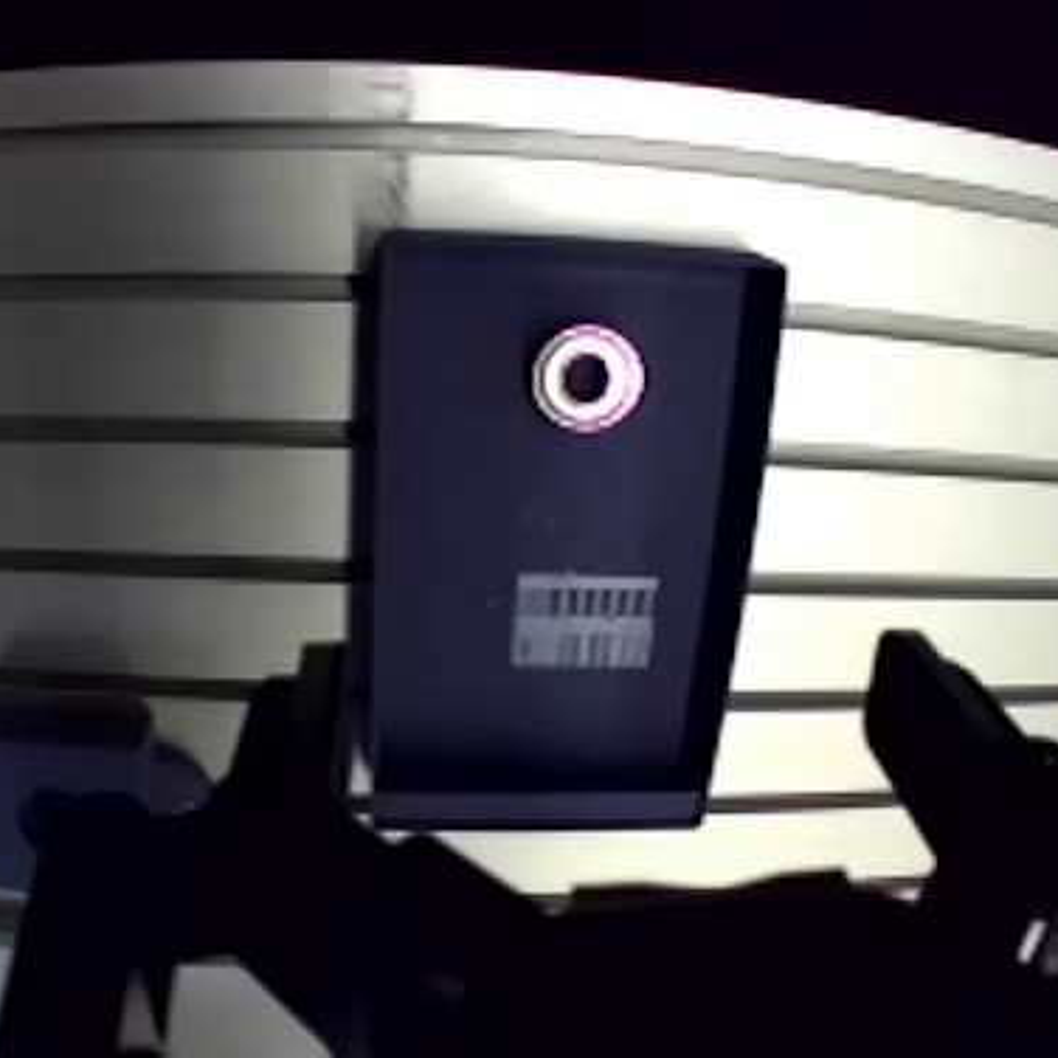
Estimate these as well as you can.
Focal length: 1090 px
the bearing width	3.5 centimetres.
the white printed label end-to-end length	5.1 centimetres.
camera range to the dark rectangular tray	36.9 centimetres.
distance camera to the housing	38.2 centimetres.
